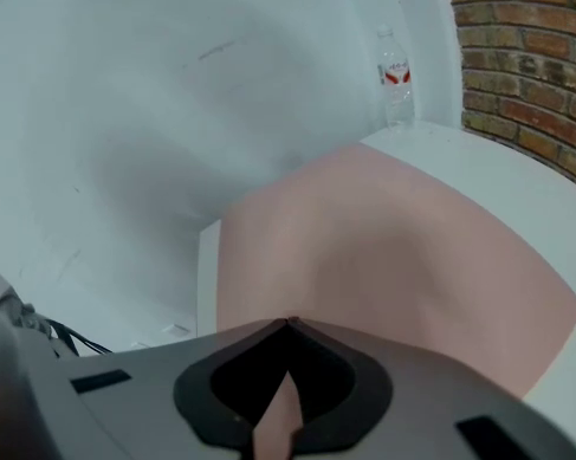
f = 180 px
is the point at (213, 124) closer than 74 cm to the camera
Yep

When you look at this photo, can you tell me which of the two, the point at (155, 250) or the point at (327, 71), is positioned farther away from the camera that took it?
The point at (155, 250)

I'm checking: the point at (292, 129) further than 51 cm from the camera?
Nope

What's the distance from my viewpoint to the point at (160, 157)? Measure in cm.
34.1 cm

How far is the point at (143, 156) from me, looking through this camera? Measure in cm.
32.5 cm

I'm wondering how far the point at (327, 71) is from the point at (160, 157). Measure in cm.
44.2 cm

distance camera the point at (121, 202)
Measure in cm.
33.3 cm

